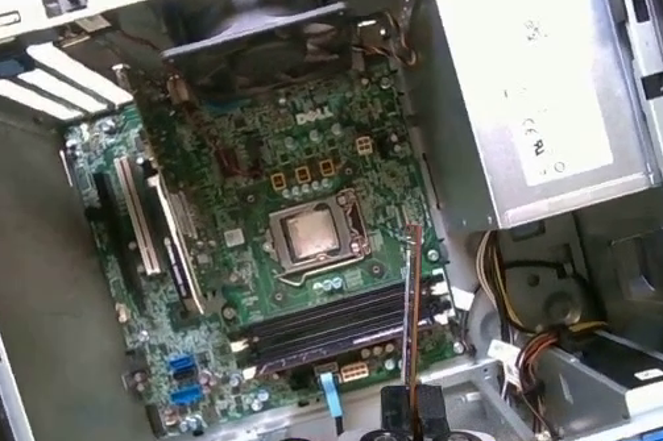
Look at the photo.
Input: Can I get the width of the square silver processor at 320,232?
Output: 2.7 in
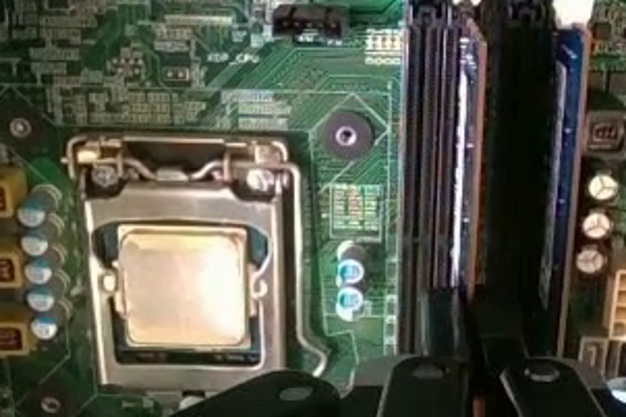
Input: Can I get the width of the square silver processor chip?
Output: 1.2 in
